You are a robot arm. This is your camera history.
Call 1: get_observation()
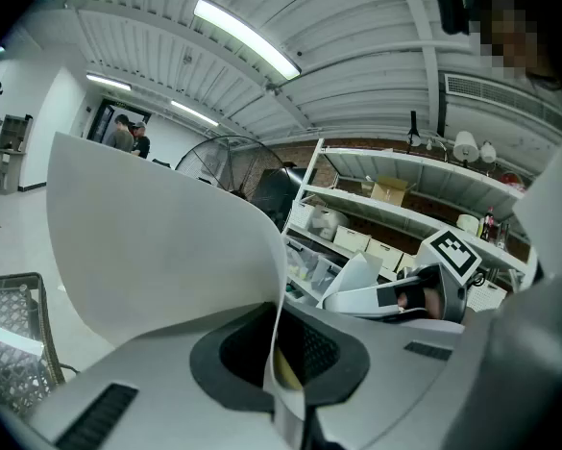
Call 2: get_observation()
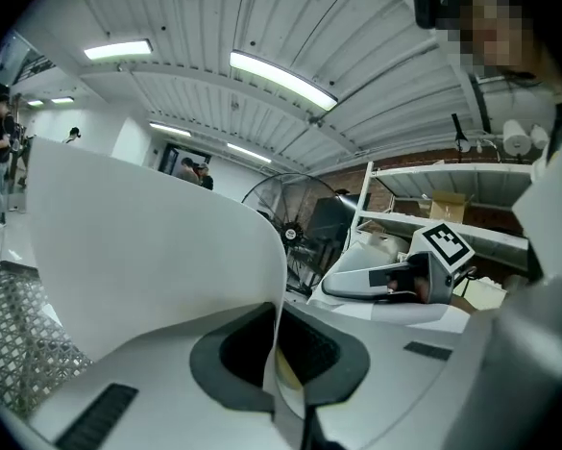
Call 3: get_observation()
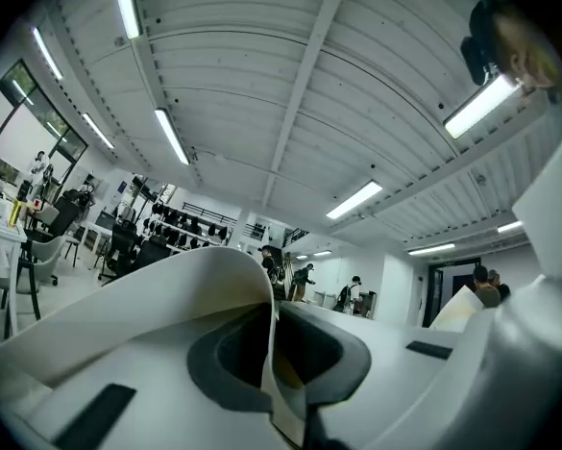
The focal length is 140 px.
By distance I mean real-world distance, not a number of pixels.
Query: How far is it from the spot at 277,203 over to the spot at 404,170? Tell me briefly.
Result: Around 2.86 meters, point to point.
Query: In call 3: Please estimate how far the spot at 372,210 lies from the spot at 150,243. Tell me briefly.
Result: Close to 4.17 meters.
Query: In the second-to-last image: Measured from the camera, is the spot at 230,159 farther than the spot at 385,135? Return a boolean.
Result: True
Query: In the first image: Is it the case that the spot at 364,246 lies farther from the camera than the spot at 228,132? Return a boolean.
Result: False
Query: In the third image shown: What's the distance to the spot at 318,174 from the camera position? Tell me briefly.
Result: Around 2.42 meters.
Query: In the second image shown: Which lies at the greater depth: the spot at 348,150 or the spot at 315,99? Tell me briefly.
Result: The spot at 348,150, I'd say.
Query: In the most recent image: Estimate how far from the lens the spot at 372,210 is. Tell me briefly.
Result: Around 2.68 meters.
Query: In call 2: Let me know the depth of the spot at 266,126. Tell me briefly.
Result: Maybe 2.83 meters.
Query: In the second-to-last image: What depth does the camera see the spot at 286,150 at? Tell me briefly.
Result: Approximately 3.71 meters.
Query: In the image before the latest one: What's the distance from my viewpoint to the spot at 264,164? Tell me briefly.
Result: Maybe 4.55 meters.
